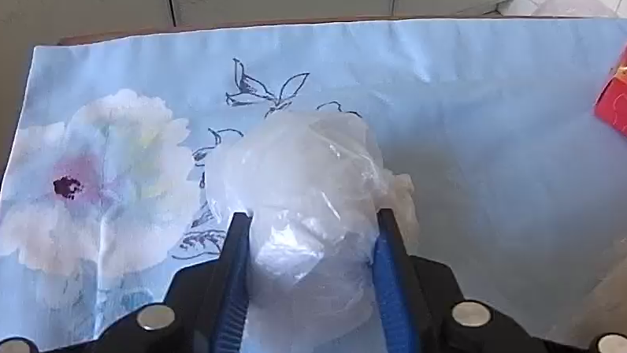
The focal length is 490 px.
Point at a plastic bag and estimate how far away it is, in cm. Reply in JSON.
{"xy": [311, 180], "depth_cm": 11.3}
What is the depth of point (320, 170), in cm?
11.5
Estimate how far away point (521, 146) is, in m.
0.189
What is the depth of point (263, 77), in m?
0.207
